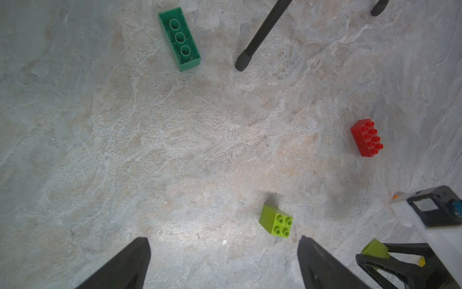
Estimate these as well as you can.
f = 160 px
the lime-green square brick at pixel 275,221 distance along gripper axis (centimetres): 10.9
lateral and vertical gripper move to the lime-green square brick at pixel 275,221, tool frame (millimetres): right by 75 and down by 106
